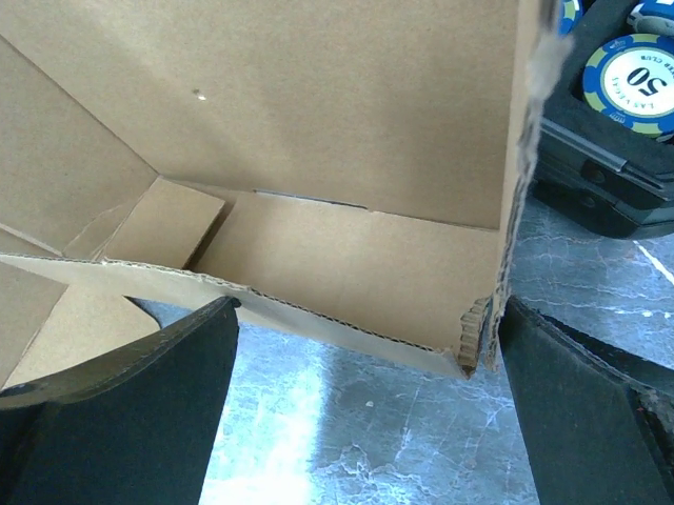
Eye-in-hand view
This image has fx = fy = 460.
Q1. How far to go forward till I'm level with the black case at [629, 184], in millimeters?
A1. 24 millimeters from the fingertips.

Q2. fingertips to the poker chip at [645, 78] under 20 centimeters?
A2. Yes.

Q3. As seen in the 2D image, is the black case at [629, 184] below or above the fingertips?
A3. The black case at [629, 184] appears above the fingertips in the 2D image.

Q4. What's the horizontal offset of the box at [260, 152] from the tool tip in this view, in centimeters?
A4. Just about 4.4 centimeters to the left.

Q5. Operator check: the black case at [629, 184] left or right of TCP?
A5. Right, I think.

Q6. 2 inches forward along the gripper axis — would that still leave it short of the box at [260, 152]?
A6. Yes.

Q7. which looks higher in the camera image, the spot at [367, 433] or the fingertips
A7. The fingertips are higher in the camera image.

